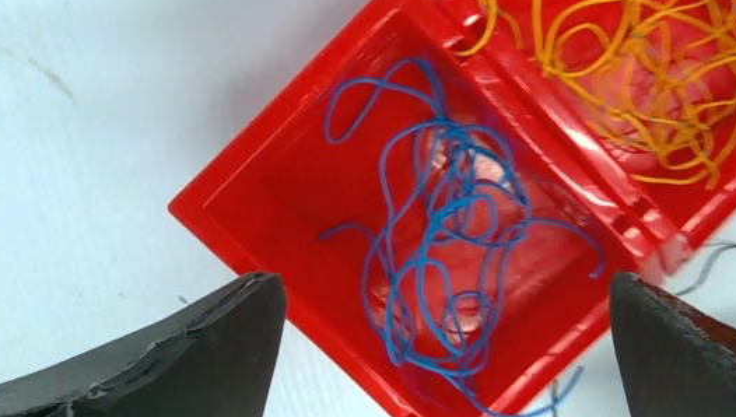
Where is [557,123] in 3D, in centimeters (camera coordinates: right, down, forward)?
(6.8, -3.0, 21.2)

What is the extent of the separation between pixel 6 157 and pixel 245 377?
0.24 metres

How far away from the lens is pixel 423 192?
0.967ft

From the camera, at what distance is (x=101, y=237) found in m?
0.31

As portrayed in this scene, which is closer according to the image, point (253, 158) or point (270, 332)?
point (270, 332)

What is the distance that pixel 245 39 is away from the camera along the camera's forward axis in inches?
11.56

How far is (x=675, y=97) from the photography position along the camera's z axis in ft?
0.92

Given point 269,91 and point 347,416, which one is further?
point 347,416

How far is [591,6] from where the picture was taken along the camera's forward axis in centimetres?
27.7

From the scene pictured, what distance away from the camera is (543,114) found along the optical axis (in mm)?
212

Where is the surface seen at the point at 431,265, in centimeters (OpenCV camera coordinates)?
(3.2, 2.8, 30.3)

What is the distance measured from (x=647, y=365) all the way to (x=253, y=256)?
152 millimetres

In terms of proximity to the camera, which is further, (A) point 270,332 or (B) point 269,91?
(B) point 269,91

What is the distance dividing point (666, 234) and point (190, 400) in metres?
0.18

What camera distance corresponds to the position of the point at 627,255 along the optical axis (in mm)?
225

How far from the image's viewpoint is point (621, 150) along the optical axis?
0.29 meters

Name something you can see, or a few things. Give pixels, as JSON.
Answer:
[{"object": "blue cables", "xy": [442, 234]}, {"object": "red bin", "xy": [270, 179]}, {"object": "orange cables", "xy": [624, 53]}]

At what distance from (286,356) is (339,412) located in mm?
41
